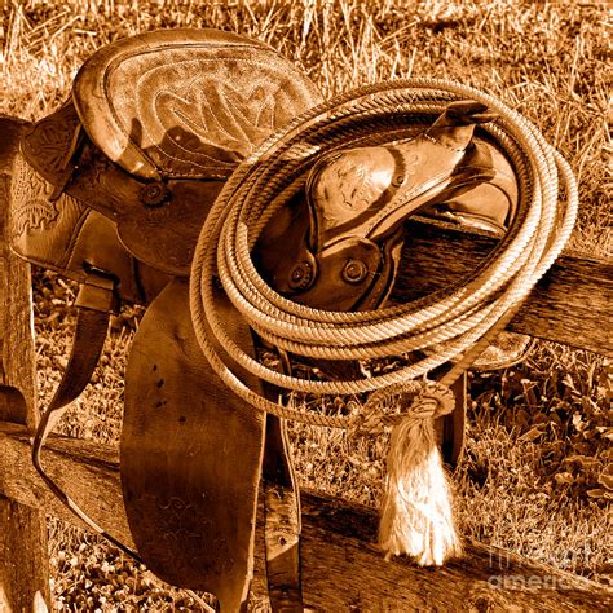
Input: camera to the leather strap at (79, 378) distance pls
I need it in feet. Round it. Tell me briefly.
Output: Approximately 7ft.
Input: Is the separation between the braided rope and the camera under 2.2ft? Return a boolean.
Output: False
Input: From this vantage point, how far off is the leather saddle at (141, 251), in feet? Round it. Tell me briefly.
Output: Estimated at 6ft.
